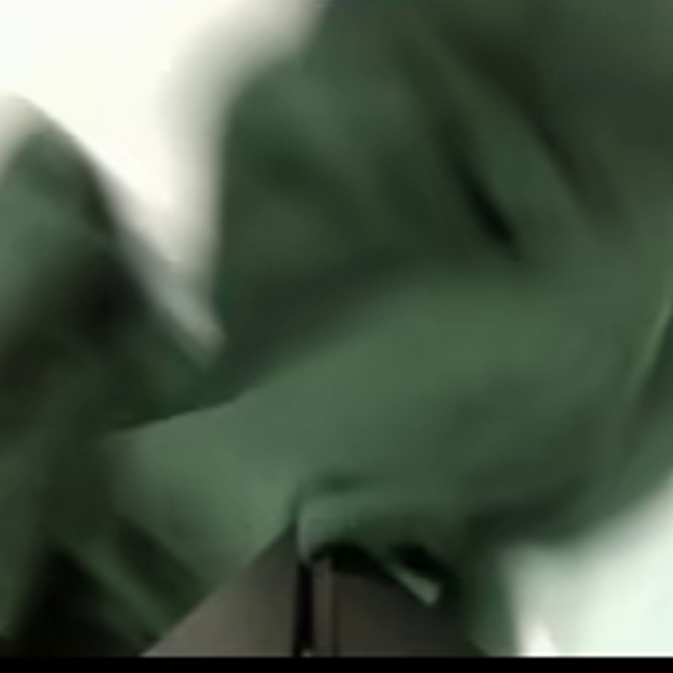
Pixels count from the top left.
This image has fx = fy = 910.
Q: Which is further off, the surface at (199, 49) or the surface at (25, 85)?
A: The surface at (25, 85)
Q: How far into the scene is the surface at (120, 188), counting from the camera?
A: About 0.363 metres
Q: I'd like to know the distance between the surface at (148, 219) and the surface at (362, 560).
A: About 0.216 metres
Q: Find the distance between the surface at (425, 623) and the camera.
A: About 0.141 metres
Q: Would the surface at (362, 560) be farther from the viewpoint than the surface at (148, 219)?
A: No
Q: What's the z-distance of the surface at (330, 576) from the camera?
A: About 0.166 metres
